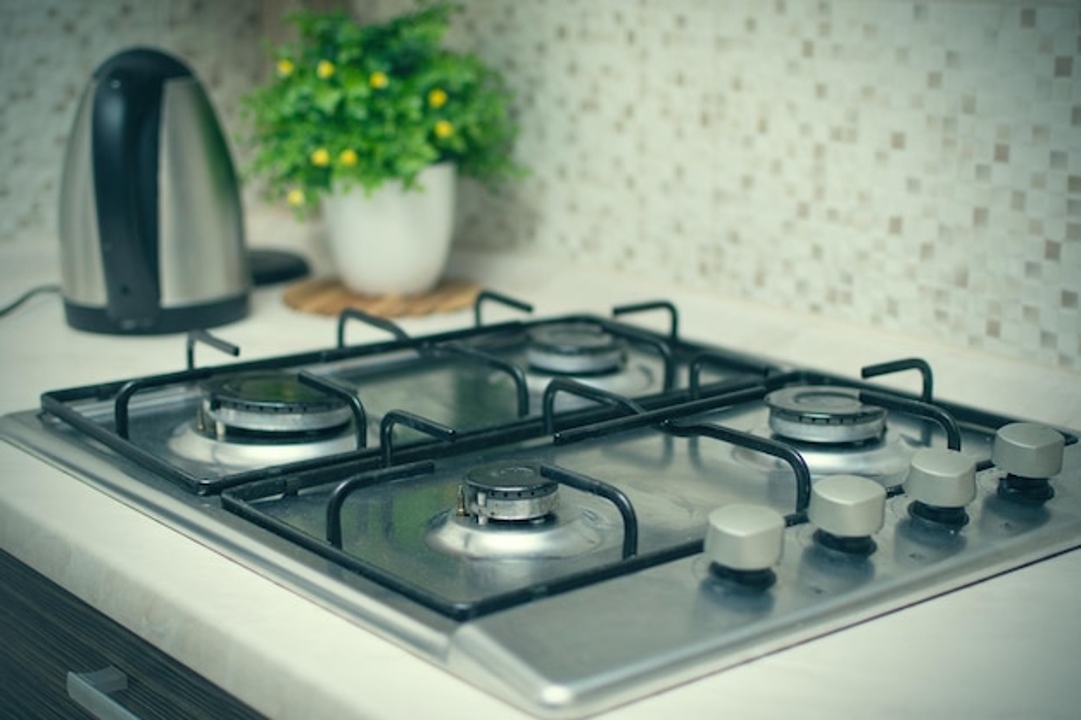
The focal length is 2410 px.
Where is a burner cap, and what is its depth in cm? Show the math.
Position in the image: (270, 404)
Opposite edges: (202, 397), (351, 413)
Size in the image = √((351 − 202)² + (413 − 397)²) = 150 px
Physical size ≈ 10.5 cm
Distance = focal length × physical size ÷ size in the image = 2410 × 10.5 ÷ 150 = 168.7 cm
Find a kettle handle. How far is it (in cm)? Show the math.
Position in the image: (130, 180)
Opposite edges: (130, 52), (130, 325)
Size in the image = 325 − 52 = 273 px
Physical size ≈ 22.2 cm
Distance = focal length × physical size ÷ size in the image = 2410 × 22.2 ÷ 273 = 196.0 cm
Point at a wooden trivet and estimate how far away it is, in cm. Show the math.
Position in the image: (379, 304)
Opposite edges: (284, 297), (475, 299)
Size in the image = √((475 − 284)² + (299 − 297)²) = 191 px
Physical size ≈ 16.8 cm
Distance = focal length × physical size ÷ size in the image = 2410 × 16.8 ÷ 191 = 212.0 cm
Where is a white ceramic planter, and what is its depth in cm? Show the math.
Position in the image: (392, 233)
Opposite edges: (335, 266), (453, 199)
Size in the image = √((453 − 335)² + (266 − 199)²) = 136 px
Physical size ≈ 11.7 cm
Distance = focal length × physical size ÷ size in the image = 2410 × 11.7 ÷ 136 = 207.3 cm
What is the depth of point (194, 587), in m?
1.475
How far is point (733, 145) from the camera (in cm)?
199.9
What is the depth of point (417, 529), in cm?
154.0
